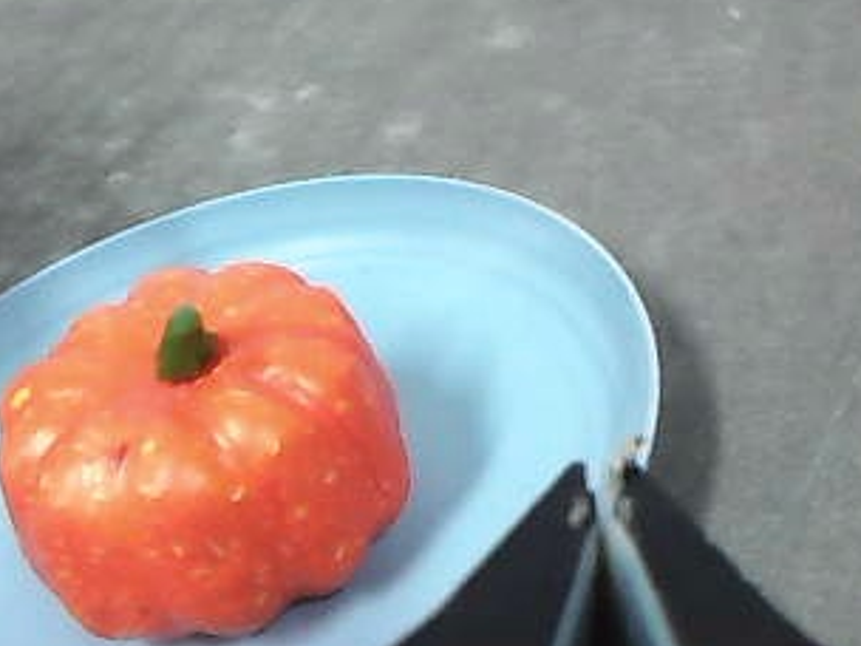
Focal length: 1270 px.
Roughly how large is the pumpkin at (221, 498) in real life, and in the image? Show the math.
Physical size: about 7.4 cm
Edge pixels: (125, 300), (277, 613)
Apparent size = sqrt((277 - 125)^2 + (613 - 300)^2) = 348 px
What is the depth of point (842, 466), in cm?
27.7
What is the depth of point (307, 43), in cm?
49.3
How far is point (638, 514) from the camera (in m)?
0.114
